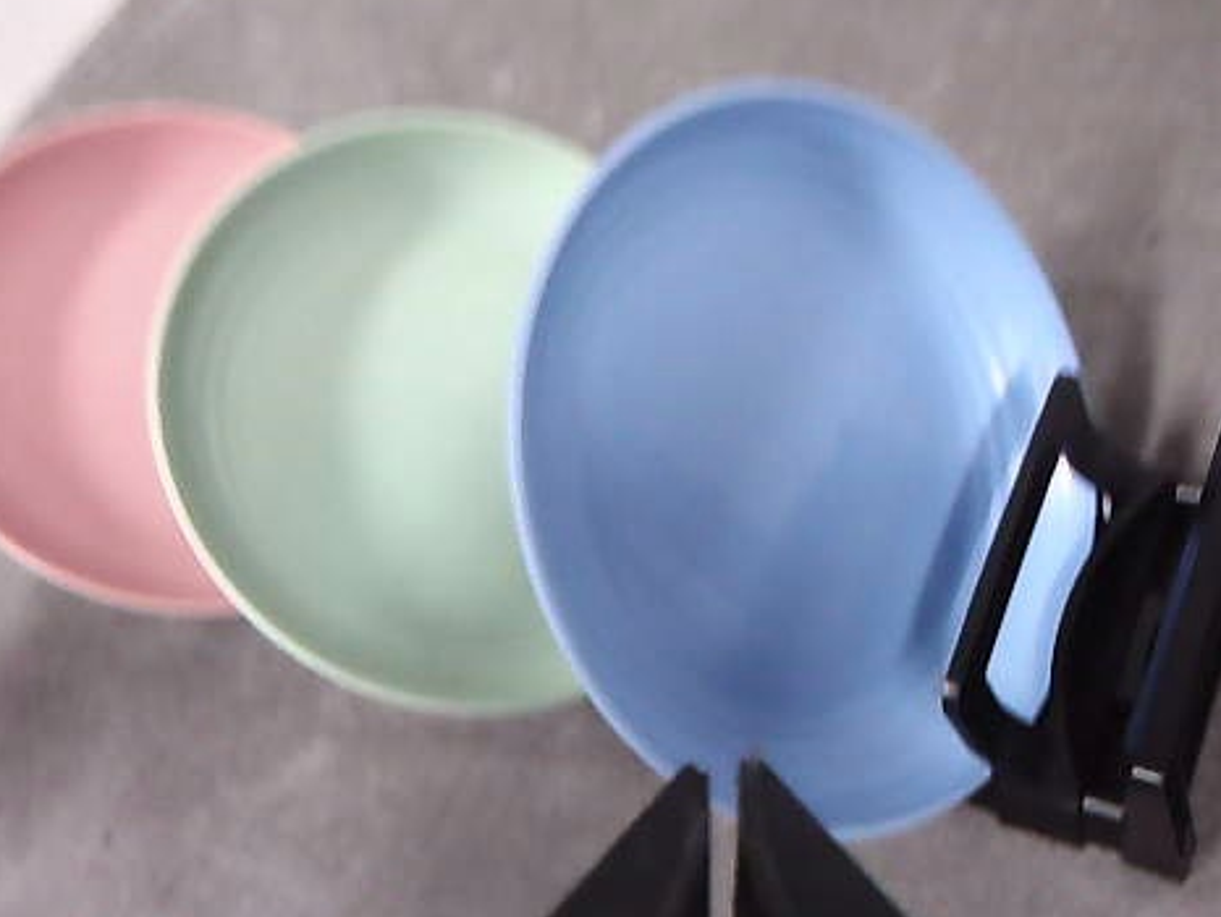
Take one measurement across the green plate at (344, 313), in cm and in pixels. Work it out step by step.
Actual size ≈ 18.0 cm
Opposite edges: (359, 689), (376, 119)
Size in the image = √((376 - 359)² + (689 - 119)²) = 570 px
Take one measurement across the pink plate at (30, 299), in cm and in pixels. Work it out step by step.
Actual size ≈ 17.9 cm
Opposite edges: (46, 575), (111, 111)
Size in the image = √((111 - 46)² + (575 - 111)²) = 469 px
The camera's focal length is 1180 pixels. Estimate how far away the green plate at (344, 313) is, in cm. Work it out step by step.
Distance = focal length × actual size / size in the image = 1180 × 18.0 / 570 = 37.3 cm
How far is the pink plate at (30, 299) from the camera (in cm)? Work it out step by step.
Distance = focal length × actual size / size in the image = 1180 × 17.9 / 469 = 45.0 cm
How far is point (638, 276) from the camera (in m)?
0.303
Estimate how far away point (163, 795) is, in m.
0.466
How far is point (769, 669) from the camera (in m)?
0.328
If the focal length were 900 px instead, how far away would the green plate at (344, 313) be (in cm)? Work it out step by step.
Distance = focal length × actual size / size in the image = 900 × 18.0 / 570 = 28.4 cm
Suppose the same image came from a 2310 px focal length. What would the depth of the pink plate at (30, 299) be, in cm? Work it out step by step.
Distance = focal length × actual size / size in the image = 2310 × 17.9 / 469 = 88.2 cm
